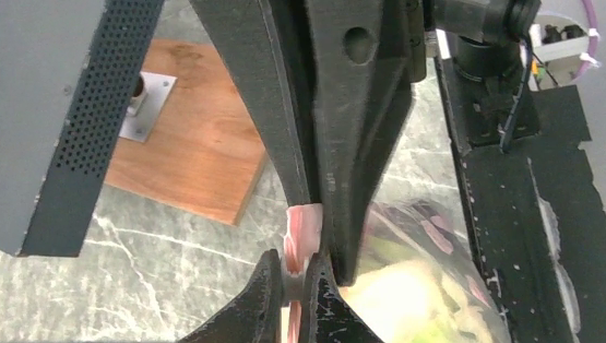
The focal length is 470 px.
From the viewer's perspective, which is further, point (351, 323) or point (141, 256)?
point (141, 256)

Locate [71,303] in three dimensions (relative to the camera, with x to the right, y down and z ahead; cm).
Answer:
(-27.8, 15.9, 56.4)

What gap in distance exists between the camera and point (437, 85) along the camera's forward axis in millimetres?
530

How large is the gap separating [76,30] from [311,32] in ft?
0.703

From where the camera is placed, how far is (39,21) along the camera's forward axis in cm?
29.7

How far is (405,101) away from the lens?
0.171 m

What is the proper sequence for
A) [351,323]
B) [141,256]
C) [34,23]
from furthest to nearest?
[141,256], [34,23], [351,323]

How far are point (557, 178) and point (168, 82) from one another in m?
0.485

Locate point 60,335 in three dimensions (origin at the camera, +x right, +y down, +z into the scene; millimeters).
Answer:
(-285, 194, 549)

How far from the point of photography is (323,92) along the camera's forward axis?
130mm

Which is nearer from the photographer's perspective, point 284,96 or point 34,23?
point 284,96

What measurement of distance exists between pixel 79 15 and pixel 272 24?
0.209m

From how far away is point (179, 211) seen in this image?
57.0 centimetres

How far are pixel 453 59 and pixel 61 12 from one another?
15.04 inches

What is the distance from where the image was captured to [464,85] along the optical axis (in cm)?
50.5

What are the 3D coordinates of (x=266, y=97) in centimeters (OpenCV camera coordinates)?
(-1.0, -2.0, 13.6)

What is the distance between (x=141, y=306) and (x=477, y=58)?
0.449 metres

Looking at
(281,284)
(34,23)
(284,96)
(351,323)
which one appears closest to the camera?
(351,323)

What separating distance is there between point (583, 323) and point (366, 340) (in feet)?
1.281

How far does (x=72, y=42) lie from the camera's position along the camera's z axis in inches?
11.17

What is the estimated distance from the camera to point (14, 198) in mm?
277

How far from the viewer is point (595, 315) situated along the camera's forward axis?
14.98 inches

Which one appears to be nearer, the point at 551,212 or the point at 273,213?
the point at 551,212
